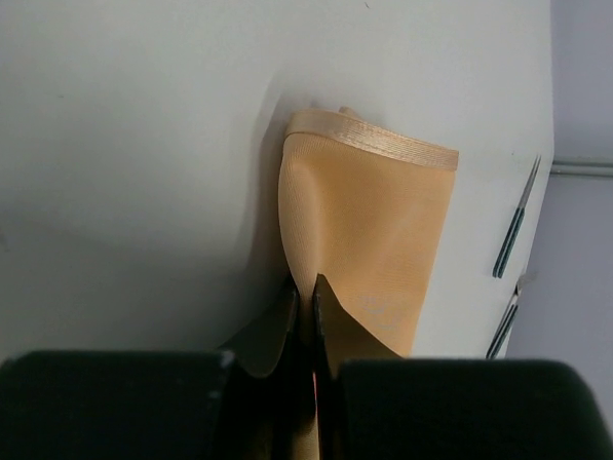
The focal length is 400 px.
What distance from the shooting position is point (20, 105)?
0.073m

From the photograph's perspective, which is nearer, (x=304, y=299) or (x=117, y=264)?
(x=117, y=264)

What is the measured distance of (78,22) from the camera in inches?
3.11

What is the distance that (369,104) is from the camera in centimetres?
17.2

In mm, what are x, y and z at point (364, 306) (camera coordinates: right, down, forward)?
(22, 30, 154)

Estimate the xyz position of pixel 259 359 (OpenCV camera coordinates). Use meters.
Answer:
(-0.009, 0.024, 0.073)

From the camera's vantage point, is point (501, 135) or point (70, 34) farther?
point (501, 135)

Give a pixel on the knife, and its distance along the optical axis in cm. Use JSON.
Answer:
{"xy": [515, 231], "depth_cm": 47.8}

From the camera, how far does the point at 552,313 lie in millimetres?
660

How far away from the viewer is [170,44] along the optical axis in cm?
9.5

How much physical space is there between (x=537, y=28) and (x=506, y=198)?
186 mm

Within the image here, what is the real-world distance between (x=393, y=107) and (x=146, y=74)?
12.7 centimetres

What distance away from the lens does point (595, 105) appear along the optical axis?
1.954ft

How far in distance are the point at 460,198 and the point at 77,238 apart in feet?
0.868

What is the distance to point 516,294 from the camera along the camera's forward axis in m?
0.579

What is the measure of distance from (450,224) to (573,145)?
56.3cm

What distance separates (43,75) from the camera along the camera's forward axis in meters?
0.076

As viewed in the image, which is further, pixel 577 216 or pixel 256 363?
pixel 577 216
